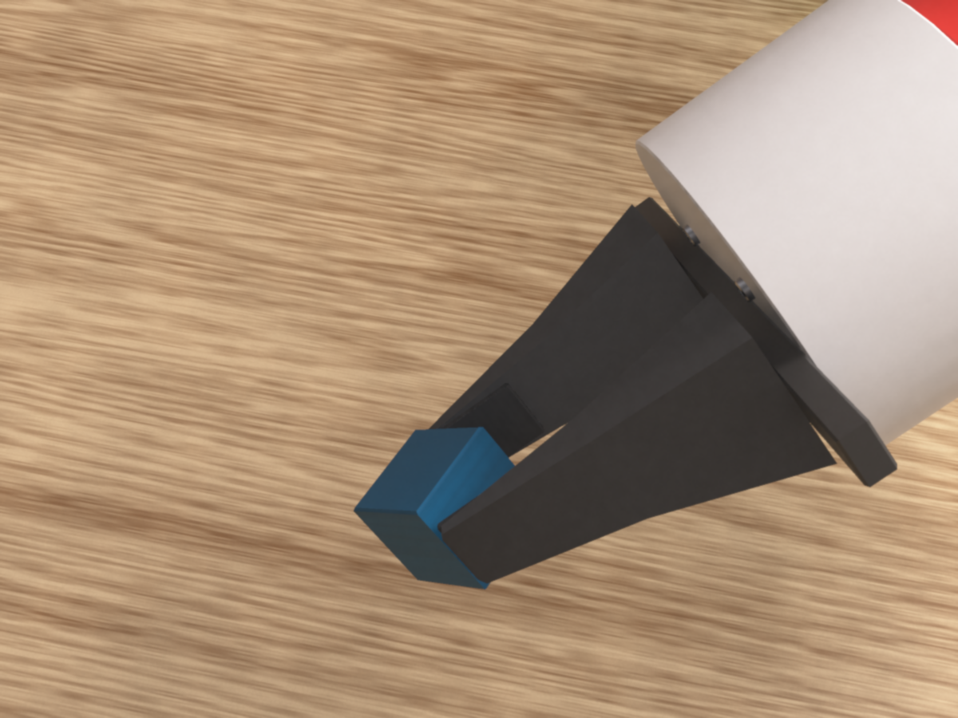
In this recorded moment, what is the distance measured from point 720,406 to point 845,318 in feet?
0.084

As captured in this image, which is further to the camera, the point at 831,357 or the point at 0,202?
the point at 0,202

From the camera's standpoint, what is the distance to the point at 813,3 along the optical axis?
24.09 inches

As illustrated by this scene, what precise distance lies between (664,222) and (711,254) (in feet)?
0.117

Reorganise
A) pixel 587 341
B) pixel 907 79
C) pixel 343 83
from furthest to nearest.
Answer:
1. pixel 343 83
2. pixel 587 341
3. pixel 907 79

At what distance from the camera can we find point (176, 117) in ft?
1.823

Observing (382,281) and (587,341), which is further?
(382,281)

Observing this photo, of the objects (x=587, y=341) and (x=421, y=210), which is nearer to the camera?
(x=587, y=341)

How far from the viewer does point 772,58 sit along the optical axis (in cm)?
21.8

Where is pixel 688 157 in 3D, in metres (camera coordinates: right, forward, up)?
(0.038, 0.212, 0.036)

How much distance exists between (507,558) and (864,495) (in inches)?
11.05

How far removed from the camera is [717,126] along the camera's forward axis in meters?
0.213

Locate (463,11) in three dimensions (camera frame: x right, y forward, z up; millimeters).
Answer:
(-8, 600, 177)

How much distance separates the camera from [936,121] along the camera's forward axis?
195 mm

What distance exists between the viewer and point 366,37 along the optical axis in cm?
58.8

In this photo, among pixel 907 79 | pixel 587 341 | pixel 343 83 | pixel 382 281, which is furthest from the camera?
pixel 343 83

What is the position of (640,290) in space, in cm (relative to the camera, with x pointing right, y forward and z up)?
(3.5, 25.4, 1.5)

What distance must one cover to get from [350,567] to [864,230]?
0.289 meters

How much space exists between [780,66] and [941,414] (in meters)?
0.315

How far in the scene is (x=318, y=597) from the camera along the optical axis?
43.6 cm

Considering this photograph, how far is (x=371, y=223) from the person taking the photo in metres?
0.527

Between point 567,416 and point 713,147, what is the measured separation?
0.254ft

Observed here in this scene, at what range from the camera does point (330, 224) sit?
1.727 feet
